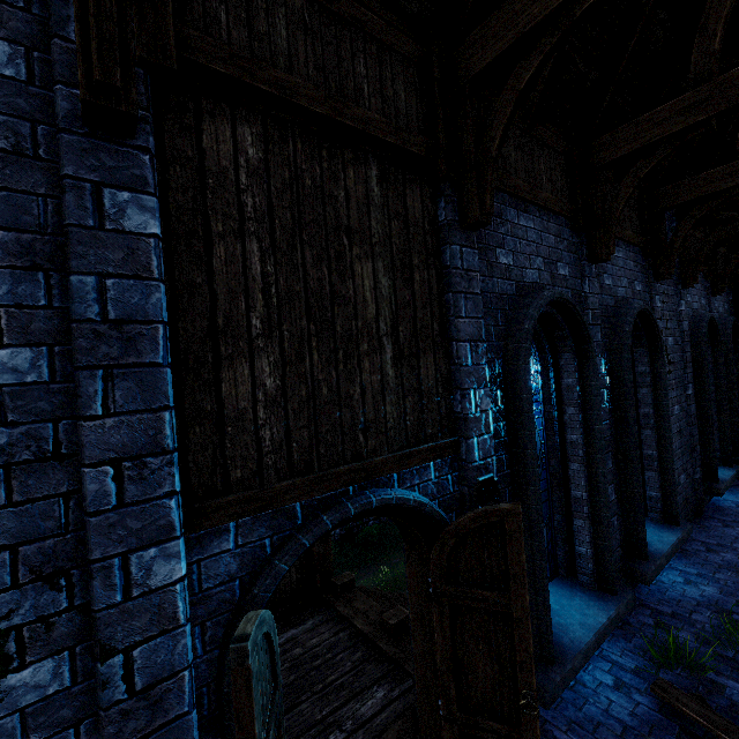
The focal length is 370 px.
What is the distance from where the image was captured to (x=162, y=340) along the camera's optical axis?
2086 mm

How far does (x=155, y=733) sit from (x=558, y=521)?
5.21 m

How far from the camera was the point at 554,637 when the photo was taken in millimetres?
4320

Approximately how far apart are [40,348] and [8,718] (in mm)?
1704

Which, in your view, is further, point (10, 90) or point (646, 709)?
point (646, 709)

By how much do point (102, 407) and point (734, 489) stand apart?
14.2 meters

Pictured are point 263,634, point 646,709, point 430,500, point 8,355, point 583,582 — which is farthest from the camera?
point 583,582

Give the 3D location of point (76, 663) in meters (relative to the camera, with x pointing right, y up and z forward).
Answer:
(-1.46, -1.46, 1.84)

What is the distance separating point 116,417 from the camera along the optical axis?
1.94 metres

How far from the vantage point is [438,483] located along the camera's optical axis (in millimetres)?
3598

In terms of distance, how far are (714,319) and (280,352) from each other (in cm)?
1186

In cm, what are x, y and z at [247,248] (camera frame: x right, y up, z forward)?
(-84, 83, 256)

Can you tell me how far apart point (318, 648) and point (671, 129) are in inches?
332

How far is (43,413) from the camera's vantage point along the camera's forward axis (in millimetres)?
1815

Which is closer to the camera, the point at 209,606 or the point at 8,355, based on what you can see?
the point at 8,355

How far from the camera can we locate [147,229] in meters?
2.07

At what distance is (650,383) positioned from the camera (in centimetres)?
696

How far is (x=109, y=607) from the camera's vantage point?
6.15 feet

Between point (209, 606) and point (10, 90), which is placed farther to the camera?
point (209, 606)

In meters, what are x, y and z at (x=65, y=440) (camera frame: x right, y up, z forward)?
(-1.53, -0.36, 1.86)

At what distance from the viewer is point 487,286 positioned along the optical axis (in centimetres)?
411

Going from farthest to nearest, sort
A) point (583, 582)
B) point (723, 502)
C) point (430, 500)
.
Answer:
point (723, 502), point (583, 582), point (430, 500)

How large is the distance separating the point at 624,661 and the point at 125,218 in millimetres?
6955
